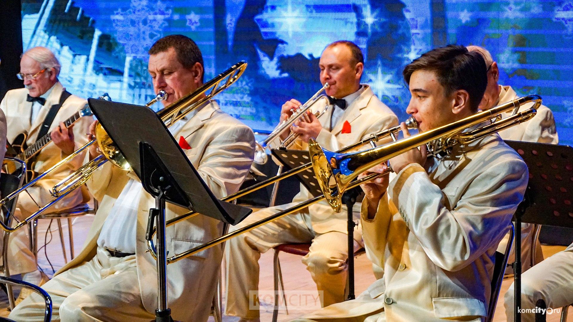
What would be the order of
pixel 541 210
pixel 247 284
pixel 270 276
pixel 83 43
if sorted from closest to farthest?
1. pixel 541 210
2. pixel 247 284
3. pixel 270 276
4. pixel 83 43

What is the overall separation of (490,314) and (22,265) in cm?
516

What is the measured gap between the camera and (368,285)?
9.23m

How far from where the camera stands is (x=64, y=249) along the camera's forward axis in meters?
9.68

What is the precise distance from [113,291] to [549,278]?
1901 millimetres

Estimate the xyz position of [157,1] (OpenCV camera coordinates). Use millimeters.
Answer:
(-1500, -1845, 14633)

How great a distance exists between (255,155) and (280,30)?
164 inches

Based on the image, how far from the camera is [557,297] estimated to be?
5441 millimetres

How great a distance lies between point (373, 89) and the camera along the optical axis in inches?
474

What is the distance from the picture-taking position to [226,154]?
5777mm

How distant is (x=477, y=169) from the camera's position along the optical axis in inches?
165

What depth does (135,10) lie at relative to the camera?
587 inches

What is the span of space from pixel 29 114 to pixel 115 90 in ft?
16.5

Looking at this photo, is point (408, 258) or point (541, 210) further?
point (541, 210)

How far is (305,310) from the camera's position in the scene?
804cm

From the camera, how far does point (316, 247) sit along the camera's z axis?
6930 millimetres

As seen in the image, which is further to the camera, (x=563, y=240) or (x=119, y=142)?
(x=563, y=240)

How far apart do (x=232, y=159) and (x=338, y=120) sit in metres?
2.72

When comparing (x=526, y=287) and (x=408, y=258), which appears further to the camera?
(x=526, y=287)

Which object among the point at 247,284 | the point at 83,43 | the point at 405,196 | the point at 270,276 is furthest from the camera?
the point at 83,43

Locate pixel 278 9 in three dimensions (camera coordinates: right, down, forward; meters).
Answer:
(-0.08, -1.55, 12.83)

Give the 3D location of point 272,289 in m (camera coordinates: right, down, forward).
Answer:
(-0.10, 0.92, 8.97)

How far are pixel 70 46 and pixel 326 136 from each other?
354 inches
